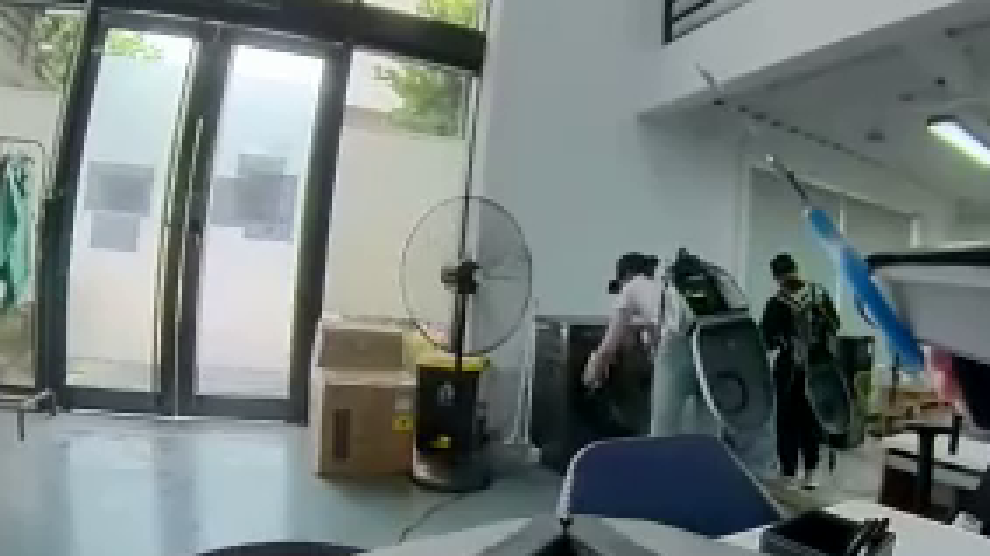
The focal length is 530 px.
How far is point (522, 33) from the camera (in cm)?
362.7
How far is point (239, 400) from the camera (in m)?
2.967
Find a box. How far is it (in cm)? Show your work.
Pixel: (362, 410)
Opposite edges: (313, 424), (411, 424)
Span in the image = 411 - 313 = 98 px
Real span ≈ 49.0 cm
Depth = focal length · real span / span in the image = 530 · 49.0 / 98 = 265.0 cm
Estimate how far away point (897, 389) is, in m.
5.172
